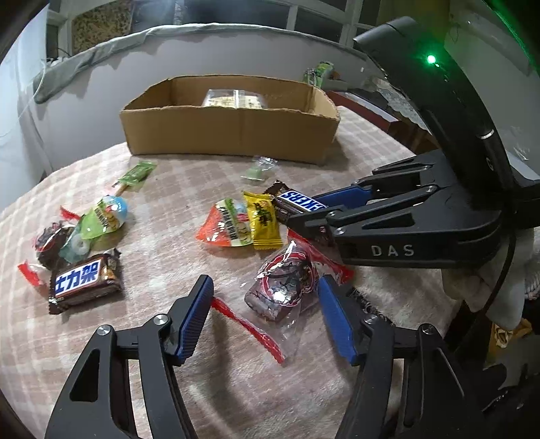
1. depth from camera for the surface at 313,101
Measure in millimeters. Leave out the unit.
295
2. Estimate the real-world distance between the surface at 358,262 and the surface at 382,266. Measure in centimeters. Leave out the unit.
1.2
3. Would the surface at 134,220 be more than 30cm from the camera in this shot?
No
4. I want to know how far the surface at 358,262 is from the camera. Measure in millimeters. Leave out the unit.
90
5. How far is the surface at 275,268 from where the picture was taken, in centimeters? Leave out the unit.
11.8
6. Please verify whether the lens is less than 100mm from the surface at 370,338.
Yes
